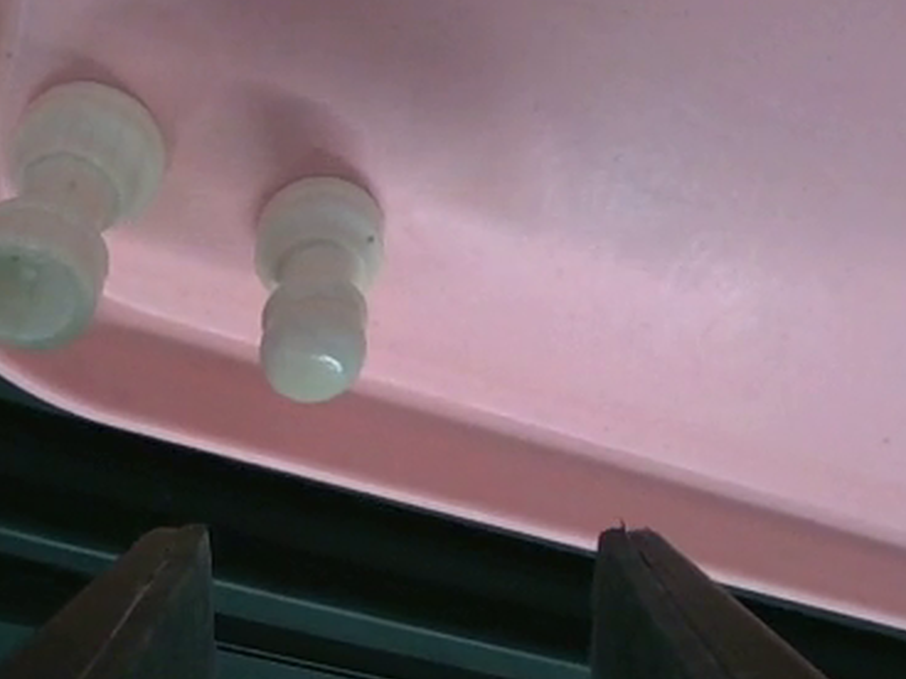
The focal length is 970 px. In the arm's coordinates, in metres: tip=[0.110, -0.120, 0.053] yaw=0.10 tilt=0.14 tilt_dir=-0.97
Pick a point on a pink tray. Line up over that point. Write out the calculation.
Pink tray: pixel (729, 1)
Where the gripper would land: (385, 330)
Gap right in the picture ≈ 0.040 m
Gap up in the picture ≈ 0.044 m
Picture right, in the arm's axes = (cos(yaw), sin(yaw)) = (cos(0.10), sin(0.10)) = (0.995, 0.100)
Picture up, in the arm's axes = (-sin(yaw), cos(yaw)) = (-0.100, 0.995)
Move = gap right × picture right + gap up × picture up = 0.040 × (0.995, 0.100) + 0.044 × (-0.100, 0.995) = (0.035, 0.048) m
New position = tip + move = (0.110, -0.120) + (0.035, 0.048) = (0.145, -0.072) m
Length of the move = √(0.035² + 0.048²) = 0.059 m
Already lined up (within 0.02 m)? 0.059 ≥ 0.02, so no
